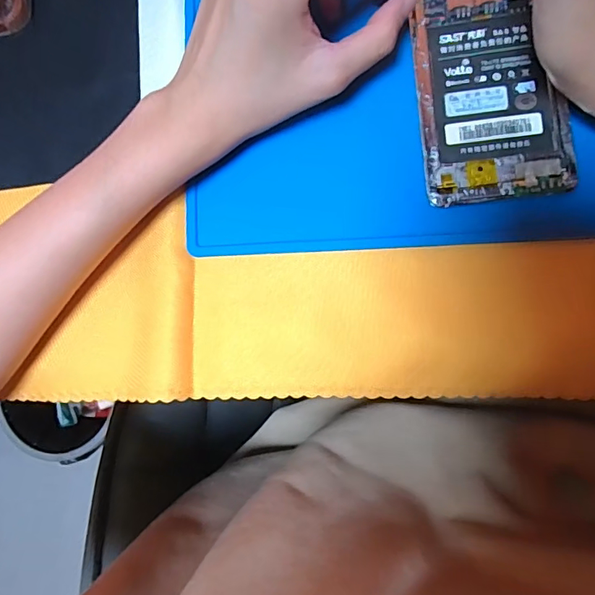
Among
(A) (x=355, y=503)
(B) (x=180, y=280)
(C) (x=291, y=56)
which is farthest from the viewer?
(A) (x=355, y=503)

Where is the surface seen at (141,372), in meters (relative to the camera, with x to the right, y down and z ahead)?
(-0.085, 0.040, 0.254)

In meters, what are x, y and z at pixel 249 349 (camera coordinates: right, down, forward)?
(-0.026, 0.028, 0.252)

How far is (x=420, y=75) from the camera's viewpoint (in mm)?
230

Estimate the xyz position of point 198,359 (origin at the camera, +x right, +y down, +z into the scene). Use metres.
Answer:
(-0.054, 0.034, 0.254)

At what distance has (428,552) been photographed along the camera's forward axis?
0.283m

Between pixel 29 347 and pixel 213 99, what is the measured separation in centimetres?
17.0

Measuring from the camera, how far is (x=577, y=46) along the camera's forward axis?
17.4cm

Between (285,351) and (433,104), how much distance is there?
0.150 meters

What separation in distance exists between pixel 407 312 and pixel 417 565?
149 mm

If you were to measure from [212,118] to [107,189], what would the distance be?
6.1 centimetres

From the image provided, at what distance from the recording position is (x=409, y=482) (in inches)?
12.88

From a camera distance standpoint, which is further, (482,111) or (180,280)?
(180,280)

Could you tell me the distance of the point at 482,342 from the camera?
9.14 inches

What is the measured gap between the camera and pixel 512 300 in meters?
0.228

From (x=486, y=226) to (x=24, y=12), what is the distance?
30.4 cm

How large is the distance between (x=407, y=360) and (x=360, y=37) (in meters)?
0.159

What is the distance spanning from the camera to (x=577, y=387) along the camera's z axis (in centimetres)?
22.6

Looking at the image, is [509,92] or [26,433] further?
[26,433]

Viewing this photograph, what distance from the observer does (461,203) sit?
228 millimetres

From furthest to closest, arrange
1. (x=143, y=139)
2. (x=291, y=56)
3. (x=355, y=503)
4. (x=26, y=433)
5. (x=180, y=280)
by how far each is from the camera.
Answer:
(x=26, y=433) > (x=355, y=503) > (x=180, y=280) > (x=143, y=139) > (x=291, y=56)

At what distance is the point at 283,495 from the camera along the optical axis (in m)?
0.271

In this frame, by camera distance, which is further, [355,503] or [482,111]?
[355,503]
